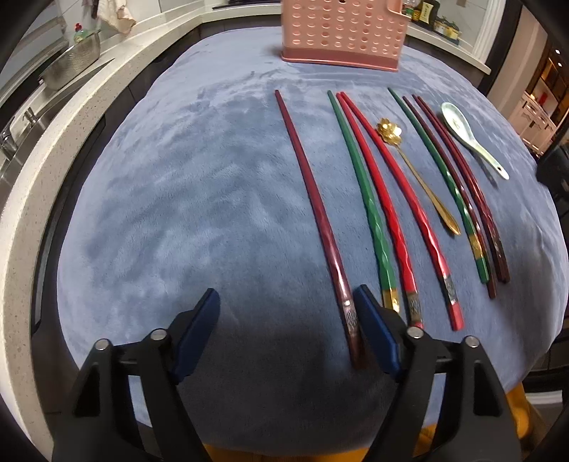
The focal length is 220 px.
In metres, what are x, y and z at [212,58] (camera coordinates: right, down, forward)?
(-0.122, -0.289, 0.267)

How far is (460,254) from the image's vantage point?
12.3 centimetres

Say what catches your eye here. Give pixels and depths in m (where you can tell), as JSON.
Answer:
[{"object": "gold spoon", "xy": [409, 164], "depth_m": 0.158}, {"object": "metal colander", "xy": [71, 63]}, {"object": "blue cloth", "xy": [177, 196], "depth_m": 0.141}, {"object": "sink", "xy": [22, 150]}]

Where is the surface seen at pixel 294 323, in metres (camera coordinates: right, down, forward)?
(0.005, 0.050, 0.109)

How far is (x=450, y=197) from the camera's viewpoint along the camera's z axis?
0.473 ft

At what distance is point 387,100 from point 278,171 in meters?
0.170

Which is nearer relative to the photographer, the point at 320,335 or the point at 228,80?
the point at 320,335

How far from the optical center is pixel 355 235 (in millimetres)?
131

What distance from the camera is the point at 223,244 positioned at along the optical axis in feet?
0.421

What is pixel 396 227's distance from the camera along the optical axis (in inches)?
5.07

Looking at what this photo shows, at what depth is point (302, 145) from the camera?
16.0 centimetres

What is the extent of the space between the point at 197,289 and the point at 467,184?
0.239m

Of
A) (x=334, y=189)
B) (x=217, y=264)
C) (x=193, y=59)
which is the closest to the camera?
(x=217, y=264)

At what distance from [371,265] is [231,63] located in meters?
0.323

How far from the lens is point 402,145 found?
167 mm

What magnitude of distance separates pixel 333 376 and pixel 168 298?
0.105m

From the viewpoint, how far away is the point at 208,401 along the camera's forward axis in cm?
8.8

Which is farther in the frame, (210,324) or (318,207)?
(318,207)
